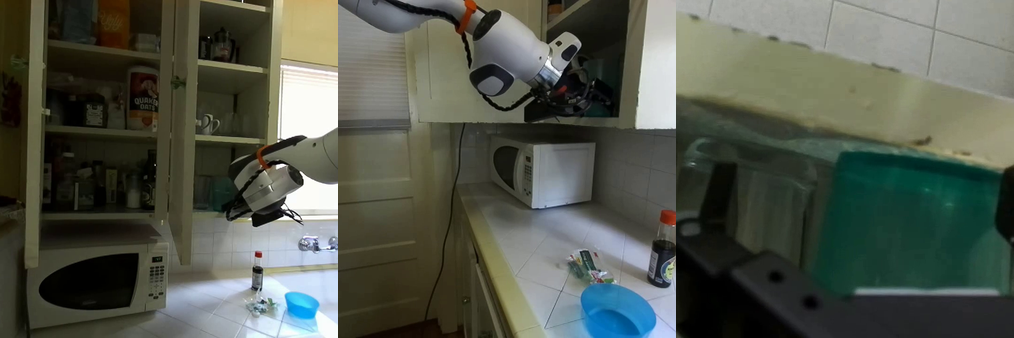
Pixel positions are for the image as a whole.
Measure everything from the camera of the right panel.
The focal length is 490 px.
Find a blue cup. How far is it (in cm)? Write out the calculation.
Location: (917, 219)
Edge pixels: (821, 222), (994, 222)
Span in the image = 994 - 821 = 173 px
Actual span: about 5.9 cm
Distance = focal length * actual span / span in the image = 490 * 5.9 / 173 = 16.7 cm
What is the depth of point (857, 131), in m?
0.14
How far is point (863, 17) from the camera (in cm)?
47.5
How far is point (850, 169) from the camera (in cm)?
17.5
